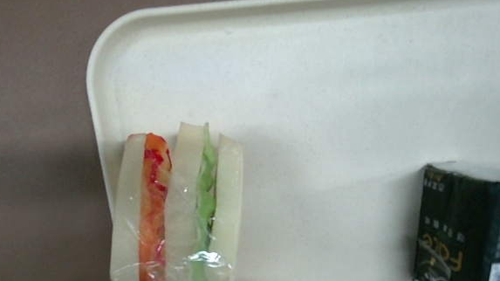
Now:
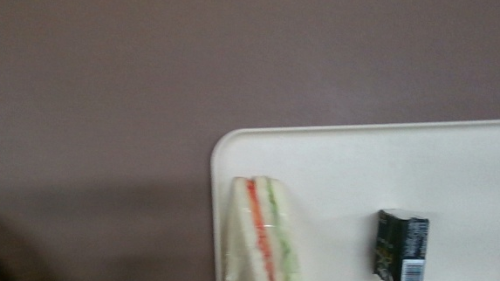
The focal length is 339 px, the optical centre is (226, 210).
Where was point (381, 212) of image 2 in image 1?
[429, 169]
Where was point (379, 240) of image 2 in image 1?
[425, 222]
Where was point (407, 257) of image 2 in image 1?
[497, 260]
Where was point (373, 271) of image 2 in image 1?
[415, 277]
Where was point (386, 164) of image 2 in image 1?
[438, 73]
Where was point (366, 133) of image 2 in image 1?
[399, 9]
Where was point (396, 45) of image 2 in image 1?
out of view
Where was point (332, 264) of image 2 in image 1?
[340, 269]
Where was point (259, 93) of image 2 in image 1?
out of view
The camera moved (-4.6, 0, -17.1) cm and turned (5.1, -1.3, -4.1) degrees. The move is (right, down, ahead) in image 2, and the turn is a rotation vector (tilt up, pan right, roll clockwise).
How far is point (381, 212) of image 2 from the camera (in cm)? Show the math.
Match in image 1: (429, 169)
Lens distortion: small
Corrected for the turn = (429, 169) rotated by (-5.1, 1.3, 4.1) degrees = (440, 214)
Disparity in x = 440 - 381 = 59 px
Pixels from centre = 440 - 226 = 214 px
Depth = (focal length · move right - pixels from centre · move ahead) / disparity = (339 · (-4.6) - 214 · (-17.1)) / 59 = (-1559.4 - (-3659.4)) / 59 = 2100 / 59 = 35.6 cm
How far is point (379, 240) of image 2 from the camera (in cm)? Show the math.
Match in image 1: (425, 222)
Lens distortion: small
Corrected for the turn = (425, 222) rotated by (-5.1, 1.3, 4.1) degrees = (435, 268)
Disparity in x = 435 - 379 = 56 px
Pixels from centre = 435 - 226 = 209 px
Depth = (focal length · move right - pixels from centre · move ahead) / disparity = (339 · (-4.6) - 209 · (-17.1)) / 56 = (-1559.4 - (-3573.9)) / 56 = 2014.5 / 56 = 36.0 cm
